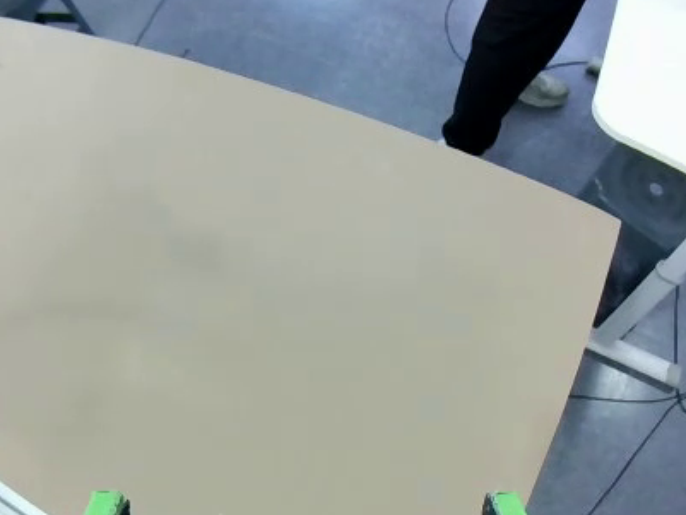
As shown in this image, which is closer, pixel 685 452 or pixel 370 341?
pixel 370 341

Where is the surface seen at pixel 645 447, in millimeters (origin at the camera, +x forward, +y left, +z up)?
(1417, -789, -468)

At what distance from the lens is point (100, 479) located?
0.587 m

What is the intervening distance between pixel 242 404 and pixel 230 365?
0.046 m

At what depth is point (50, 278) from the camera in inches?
27.30

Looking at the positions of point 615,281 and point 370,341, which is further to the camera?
point 615,281

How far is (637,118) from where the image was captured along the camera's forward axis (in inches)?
31.02

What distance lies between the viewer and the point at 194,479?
587mm

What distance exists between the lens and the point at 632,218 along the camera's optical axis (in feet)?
4.069

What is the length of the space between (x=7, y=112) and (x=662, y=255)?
1292mm

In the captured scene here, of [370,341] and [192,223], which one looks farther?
[192,223]

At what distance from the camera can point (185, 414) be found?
0.618m

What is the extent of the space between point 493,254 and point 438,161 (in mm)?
137

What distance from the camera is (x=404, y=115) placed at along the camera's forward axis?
1.890 metres

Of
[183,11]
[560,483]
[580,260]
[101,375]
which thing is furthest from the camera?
[183,11]

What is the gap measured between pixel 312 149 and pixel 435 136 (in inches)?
45.67

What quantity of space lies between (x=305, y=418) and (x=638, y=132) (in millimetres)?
583

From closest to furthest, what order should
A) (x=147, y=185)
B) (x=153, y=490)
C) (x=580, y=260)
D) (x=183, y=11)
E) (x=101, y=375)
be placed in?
(x=153, y=490), (x=101, y=375), (x=580, y=260), (x=147, y=185), (x=183, y=11)

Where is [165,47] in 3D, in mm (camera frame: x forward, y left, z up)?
(2074, 622, 763)

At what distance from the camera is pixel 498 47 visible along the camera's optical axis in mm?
1295

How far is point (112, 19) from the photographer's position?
2170mm

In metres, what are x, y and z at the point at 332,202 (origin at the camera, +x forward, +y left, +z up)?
(0.727, 0.012, 0.064)

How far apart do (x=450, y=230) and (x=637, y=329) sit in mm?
1109
